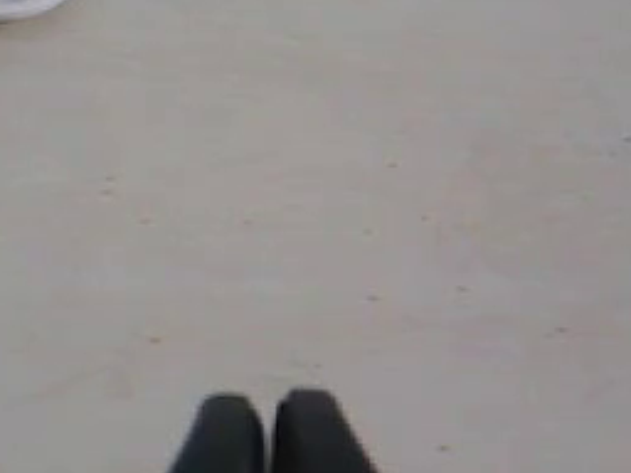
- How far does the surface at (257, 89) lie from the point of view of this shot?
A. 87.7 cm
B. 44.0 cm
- B. 44.0 cm
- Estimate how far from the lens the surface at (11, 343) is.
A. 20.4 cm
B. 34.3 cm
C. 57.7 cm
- B. 34.3 cm
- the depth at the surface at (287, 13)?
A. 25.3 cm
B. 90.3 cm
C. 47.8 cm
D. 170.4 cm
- C. 47.8 cm
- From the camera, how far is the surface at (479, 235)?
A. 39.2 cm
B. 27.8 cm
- A. 39.2 cm
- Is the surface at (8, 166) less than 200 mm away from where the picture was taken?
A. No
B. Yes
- A. No
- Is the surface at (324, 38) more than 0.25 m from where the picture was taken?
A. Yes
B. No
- A. Yes
